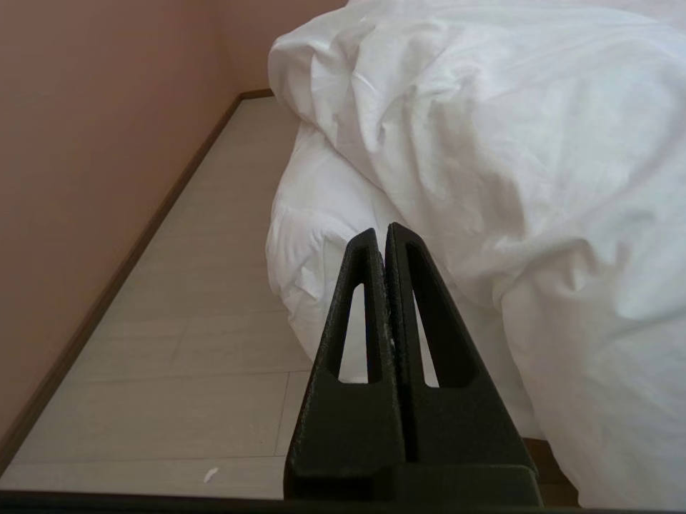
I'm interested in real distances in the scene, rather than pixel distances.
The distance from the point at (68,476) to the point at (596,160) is 107.9 centimeters.
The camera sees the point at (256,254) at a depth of 139.7 centimeters.
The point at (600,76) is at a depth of 31.7 centimeters.
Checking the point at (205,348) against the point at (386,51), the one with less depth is the point at (386,51).
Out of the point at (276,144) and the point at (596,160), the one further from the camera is the point at (276,144).
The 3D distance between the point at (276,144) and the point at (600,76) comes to 177.5 centimeters.
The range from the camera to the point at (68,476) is 92.1 centimeters.
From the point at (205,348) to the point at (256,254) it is 35.6 centimeters.
